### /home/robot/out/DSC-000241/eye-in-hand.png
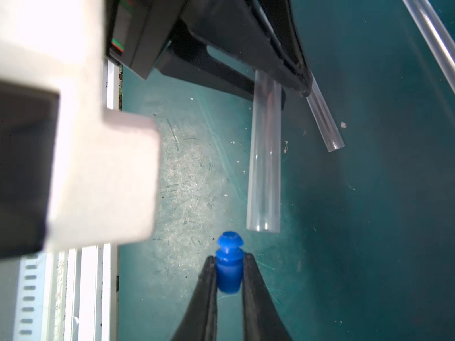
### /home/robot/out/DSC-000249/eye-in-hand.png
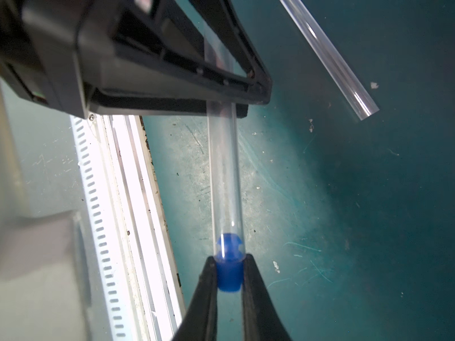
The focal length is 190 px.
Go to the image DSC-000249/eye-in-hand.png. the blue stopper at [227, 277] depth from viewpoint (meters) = 0.087
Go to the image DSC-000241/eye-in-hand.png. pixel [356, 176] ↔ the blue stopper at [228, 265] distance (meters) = 0.168
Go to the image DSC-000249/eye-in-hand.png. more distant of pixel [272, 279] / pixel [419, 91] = pixel [272, 279]
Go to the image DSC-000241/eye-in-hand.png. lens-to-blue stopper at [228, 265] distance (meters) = 0.087
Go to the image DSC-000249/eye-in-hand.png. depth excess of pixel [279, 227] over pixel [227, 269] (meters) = 0.115
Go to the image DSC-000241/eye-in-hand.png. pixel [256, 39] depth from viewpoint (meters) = 0.077
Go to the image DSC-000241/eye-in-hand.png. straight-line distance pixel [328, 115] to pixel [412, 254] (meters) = 0.139
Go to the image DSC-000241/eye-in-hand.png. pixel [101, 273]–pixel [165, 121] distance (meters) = 0.182
